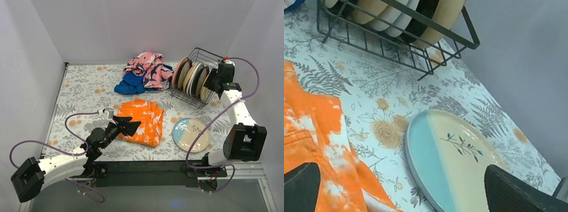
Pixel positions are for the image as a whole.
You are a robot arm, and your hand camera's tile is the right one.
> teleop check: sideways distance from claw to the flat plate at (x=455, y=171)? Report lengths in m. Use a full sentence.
Compared with the fingertips, the flat plate at (x=455, y=171) sits off to the side by 0.076 m right.
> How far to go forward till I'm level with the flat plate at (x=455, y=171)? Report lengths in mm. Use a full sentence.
Only counting the approach direction, the flat plate at (x=455, y=171) is forward of the fingertip plane by 176 mm.
